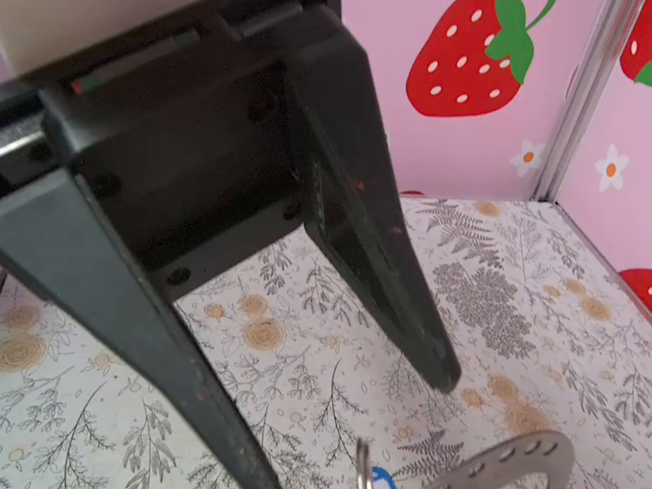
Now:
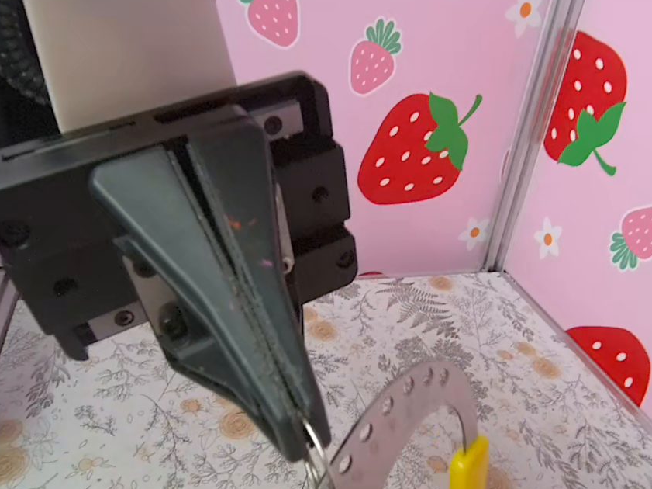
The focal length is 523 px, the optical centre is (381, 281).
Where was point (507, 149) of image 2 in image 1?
[577, 63]
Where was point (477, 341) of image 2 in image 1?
[523, 274]
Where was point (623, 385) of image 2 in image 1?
out of view
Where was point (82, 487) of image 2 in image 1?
[98, 382]
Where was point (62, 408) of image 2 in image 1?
hidden
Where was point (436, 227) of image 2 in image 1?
[485, 148]
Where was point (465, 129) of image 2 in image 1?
[532, 35]
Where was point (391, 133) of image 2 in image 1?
[448, 32]
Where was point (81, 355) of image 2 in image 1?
moved
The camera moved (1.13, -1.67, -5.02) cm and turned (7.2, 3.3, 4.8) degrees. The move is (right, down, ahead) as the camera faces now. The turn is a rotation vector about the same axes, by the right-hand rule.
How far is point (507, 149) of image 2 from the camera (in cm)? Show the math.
Same point in image 1: (577, 63)
Lens distortion: small, but non-square pixels can throw off triangulation
Depth by eye ≈ 86.7 cm
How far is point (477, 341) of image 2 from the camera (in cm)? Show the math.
Same point in image 1: (523, 274)
Lens distortion: small
Corrected for the turn = (523, 274) rotated by (-7.2, -3.3, -4.8) degrees = (493, 329)
Disparity in x = 493 − 477 = 16 px
Pixels from centre = 493 − 381 = 112 px
Depth = (focal length × move right − pixels from centre × move ahead) ÷ disparity = (523 × 1.13 − 112 × (-5.02)) ÷ 16 = (590.99 − (-562.24)) ÷ 16 = 1153.23 ÷ 16 = 72.1 cm
